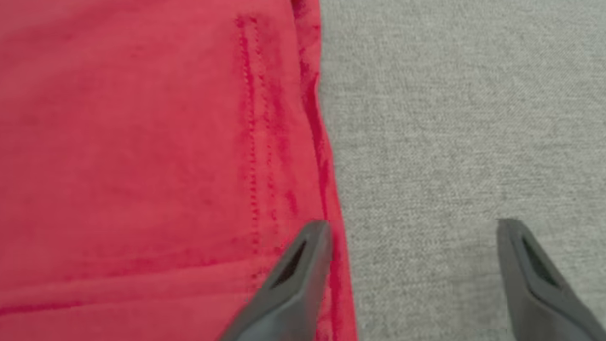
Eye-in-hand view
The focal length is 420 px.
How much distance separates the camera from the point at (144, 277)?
10.1 cm.
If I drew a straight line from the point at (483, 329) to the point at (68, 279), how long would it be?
9.2 cm.
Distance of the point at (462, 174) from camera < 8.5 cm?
No.
